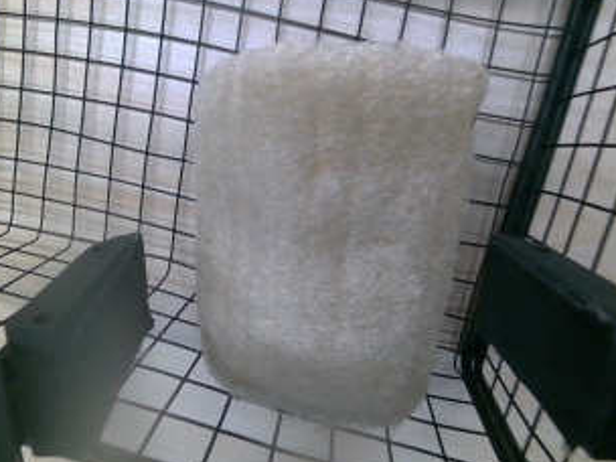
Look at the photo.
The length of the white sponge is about 3 inches.
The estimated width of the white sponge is 2 inches.
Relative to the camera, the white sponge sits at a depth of 3 inches.
